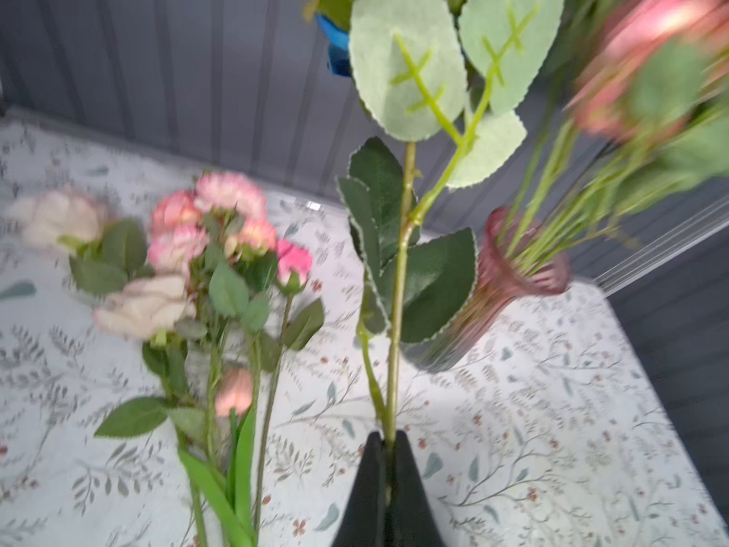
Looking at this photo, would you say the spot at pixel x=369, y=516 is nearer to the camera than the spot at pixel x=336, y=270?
Yes
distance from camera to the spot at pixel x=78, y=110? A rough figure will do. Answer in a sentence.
From where the picture was taken, the spot at pixel x=78, y=110 is about 45 centimeters away.
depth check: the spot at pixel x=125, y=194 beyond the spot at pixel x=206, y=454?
Yes
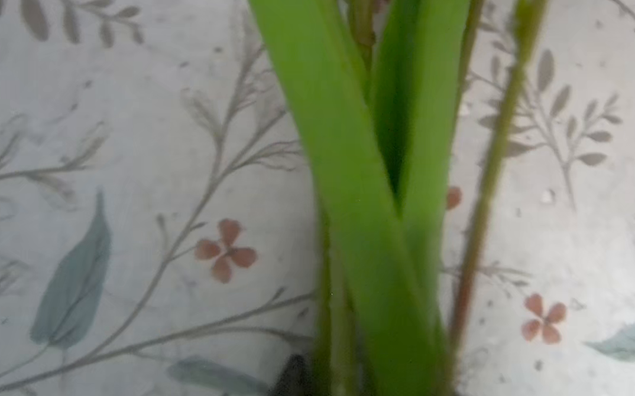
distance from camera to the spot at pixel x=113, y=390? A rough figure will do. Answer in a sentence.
From where the picture was taken, the spot at pixel x=113, y=390 is about 11 centimeters away.
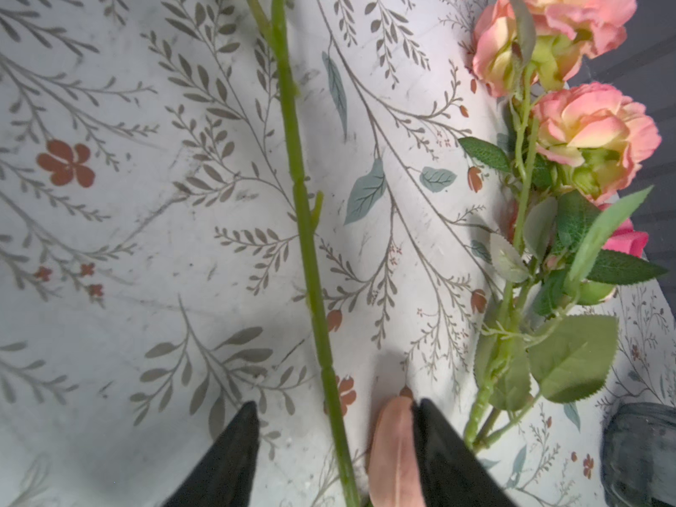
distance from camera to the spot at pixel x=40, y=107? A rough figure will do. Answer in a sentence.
From where the picture was taken, the spot at pixel x=40, y=107 is about 9 centimeters away.
